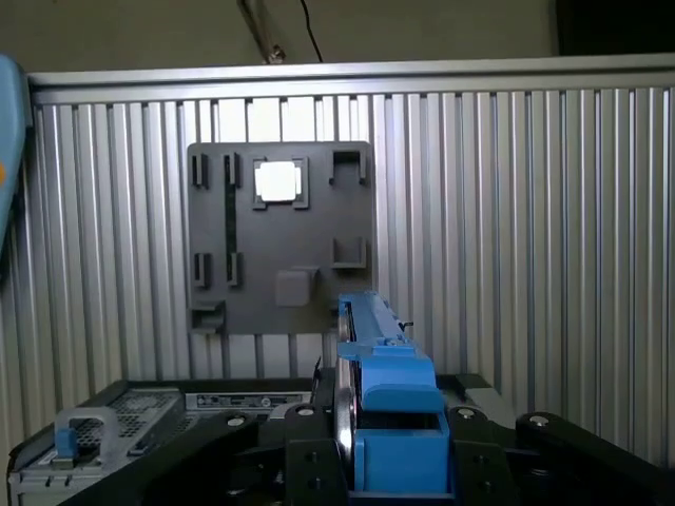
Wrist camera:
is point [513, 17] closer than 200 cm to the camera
Yes

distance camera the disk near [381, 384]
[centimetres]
11.1 cm

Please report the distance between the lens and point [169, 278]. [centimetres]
47.6 cm

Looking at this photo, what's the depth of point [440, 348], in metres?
0.481 m

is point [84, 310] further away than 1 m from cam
No

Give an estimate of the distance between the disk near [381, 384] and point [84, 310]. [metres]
0.473 m

